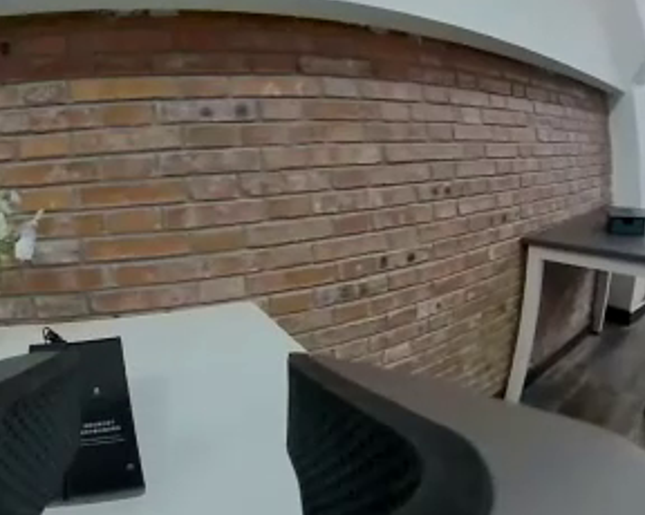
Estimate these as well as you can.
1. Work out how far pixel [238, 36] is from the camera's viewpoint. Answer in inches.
I'd say 27.0 in.
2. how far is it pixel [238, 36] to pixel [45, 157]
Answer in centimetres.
About 53.6 cm apart.
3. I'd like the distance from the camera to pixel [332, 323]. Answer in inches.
Roughly 38.5 in.
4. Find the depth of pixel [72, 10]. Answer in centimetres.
Around 43.5 cm.
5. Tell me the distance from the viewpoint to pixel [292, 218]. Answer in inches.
Around 33.4 in.
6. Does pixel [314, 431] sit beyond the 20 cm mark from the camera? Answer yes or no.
No
